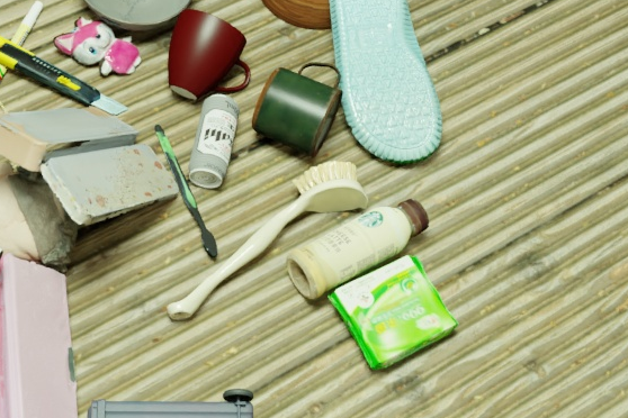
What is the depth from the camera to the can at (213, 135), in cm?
119.0
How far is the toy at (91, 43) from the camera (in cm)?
125.0
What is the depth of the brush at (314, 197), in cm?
113.0
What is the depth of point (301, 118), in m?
1.155
